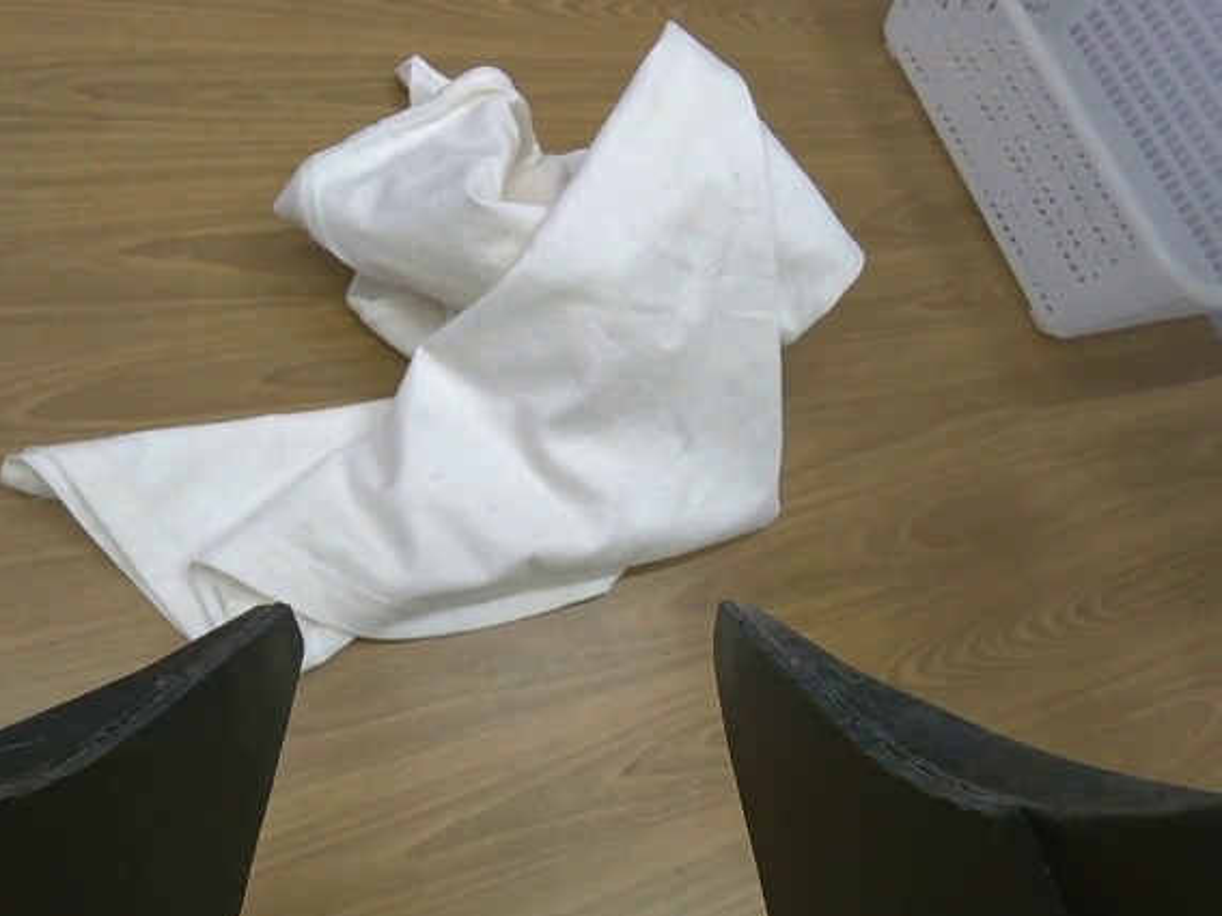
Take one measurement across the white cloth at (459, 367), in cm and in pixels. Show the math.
Physical size: about 22.8 cm
Opposite edges: (284, 191), (650, 559)
Apparent size = sqrt((650 - 284)^2 + (559 - 191)^2) = 519 px
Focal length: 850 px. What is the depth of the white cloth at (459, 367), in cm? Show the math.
Distance = focal length * physical size / apparent size = 850 * 22.8 / 519 = 37.3 cm
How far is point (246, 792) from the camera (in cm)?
12.3
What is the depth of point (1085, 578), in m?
0.500
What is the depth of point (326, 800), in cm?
32.9
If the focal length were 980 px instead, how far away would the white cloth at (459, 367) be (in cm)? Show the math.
Distance = focal length * physical size / apparent size = 980 * 22.8 / 519 = 43.1 cm
